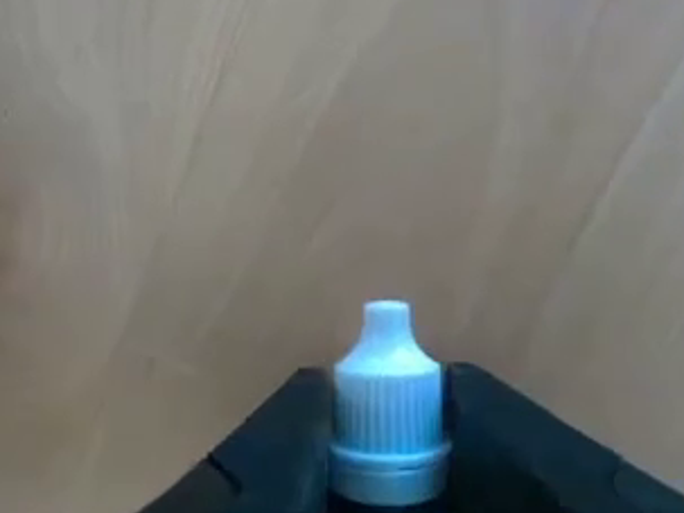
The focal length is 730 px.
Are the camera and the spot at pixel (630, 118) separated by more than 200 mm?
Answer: no
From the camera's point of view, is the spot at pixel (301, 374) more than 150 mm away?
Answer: no
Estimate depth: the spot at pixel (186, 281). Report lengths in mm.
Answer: 106 mm
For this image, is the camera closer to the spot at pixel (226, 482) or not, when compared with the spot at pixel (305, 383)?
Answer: yes
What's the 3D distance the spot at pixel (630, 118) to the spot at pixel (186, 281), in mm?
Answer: 67 mm
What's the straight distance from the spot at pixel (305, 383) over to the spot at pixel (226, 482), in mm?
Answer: 30 mm
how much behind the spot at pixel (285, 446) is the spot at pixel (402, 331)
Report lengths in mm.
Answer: 21 mm
